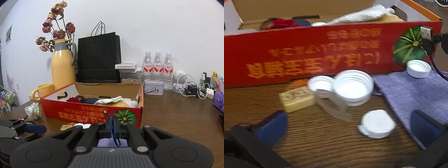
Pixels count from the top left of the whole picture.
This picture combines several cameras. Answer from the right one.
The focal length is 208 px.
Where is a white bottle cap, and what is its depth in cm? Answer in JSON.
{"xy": [376, 123], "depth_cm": 17.4}
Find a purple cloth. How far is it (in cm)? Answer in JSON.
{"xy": [433, 101], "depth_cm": 21.1}
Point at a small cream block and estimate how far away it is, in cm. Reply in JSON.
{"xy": [296, 99], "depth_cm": 19.8}
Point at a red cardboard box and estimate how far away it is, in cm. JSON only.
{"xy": [295, 59], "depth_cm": 21.9}
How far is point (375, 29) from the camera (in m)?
0.22
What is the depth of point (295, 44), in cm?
21.0
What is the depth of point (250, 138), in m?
0.08
